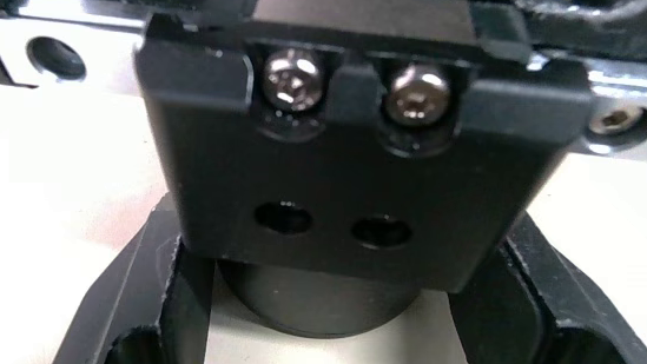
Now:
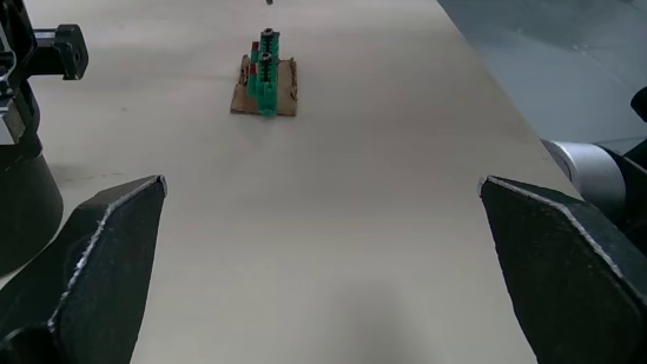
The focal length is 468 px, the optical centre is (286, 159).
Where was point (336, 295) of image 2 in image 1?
out of view
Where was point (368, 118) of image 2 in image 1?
out of view
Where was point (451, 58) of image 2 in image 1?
out of view
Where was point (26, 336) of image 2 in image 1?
on the gripper
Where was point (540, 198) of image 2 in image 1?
on the gripper
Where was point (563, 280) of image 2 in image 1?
on the gripper
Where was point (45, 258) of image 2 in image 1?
on the gripper
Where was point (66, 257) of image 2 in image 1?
on the gripper
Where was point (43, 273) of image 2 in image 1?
on the gripper
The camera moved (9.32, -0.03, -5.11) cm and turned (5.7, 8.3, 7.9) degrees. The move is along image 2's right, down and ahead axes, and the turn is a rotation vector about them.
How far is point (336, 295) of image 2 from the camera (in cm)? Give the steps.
Same point in image 1: out of view, so can't triangulate
Estimated depth ≈ 13.5 cm
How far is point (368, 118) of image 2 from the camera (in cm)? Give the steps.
Same point in image 1: out of view, so can't triangulate
Estimated depth ≈ 19.5 cm
